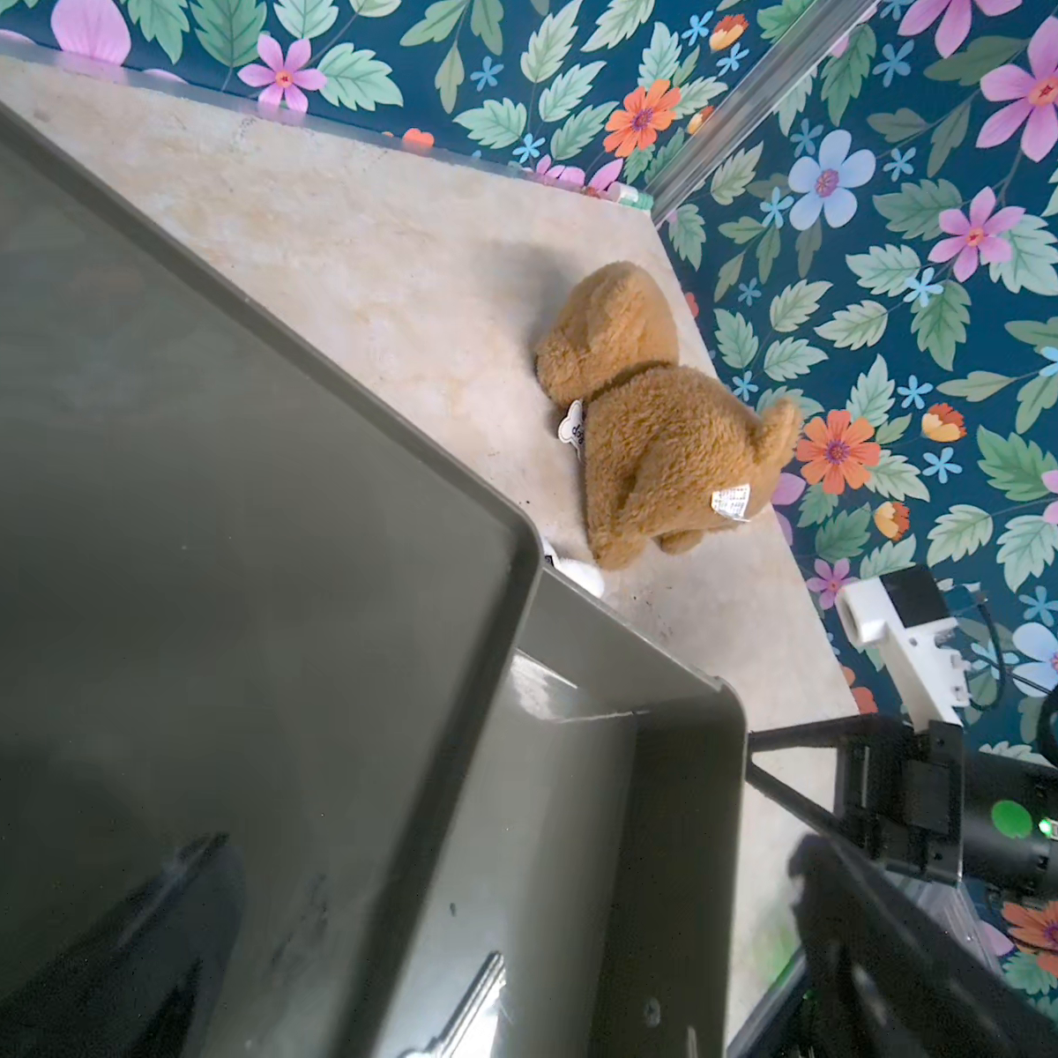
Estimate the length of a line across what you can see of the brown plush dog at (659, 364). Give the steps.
True size ≈ 19.6 cm
Edges: (628, 262), (710, 530)
Size in pixels = sqrt((710 - 628)^2 + (530 - 262)^2) = 280 px
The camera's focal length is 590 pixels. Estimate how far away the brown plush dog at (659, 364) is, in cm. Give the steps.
Distance = focal length * true size / size in pixels = 590 * 19.6 / 280 = 41.3 cm
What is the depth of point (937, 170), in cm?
56.2
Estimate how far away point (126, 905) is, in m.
0.073
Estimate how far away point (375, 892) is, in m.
0.125
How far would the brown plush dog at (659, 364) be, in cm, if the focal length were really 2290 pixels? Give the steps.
Distance = focal length * true size / size in pixels = 2290 * 19.6 / 280 = 160.3 cm
